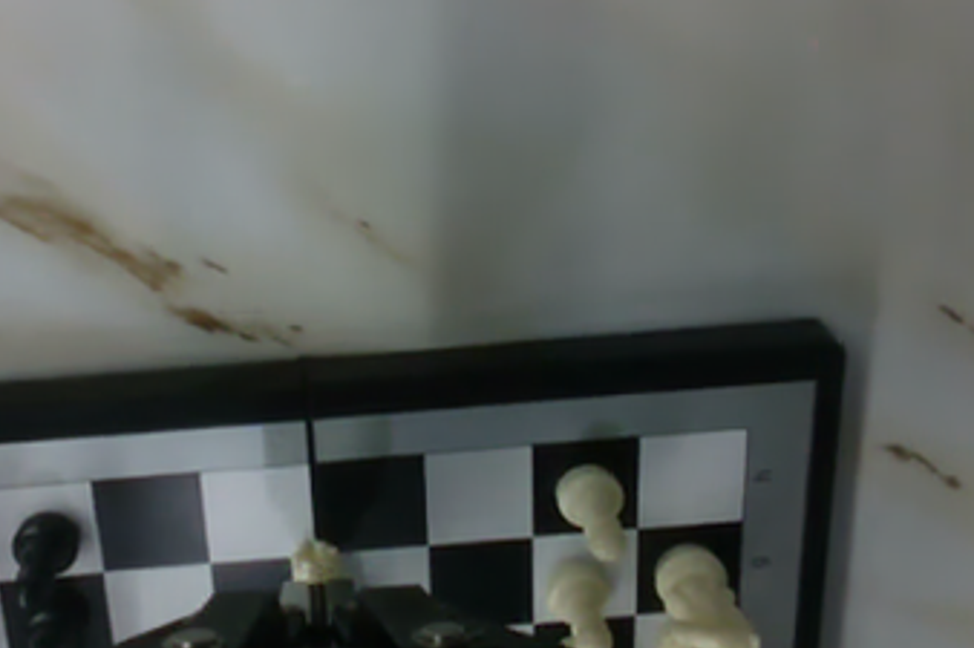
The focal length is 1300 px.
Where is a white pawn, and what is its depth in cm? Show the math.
Position in the image: (586, 488)
Opposite edges: (571, 473), (624, 541)
Size in the image = sqrt((624 - 571)**2 + (541 - 473)**2) = 86 px
Actual size ~ 1.7 cm
Distance from the camera = focal length * actual size / size in the image = 1300 * 1.7 / 86 = 25.7 cm
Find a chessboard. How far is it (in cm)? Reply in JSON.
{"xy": [396, 459], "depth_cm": 26.1}
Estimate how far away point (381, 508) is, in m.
0.265
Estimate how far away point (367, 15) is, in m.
0.241
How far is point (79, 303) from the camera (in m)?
0.261
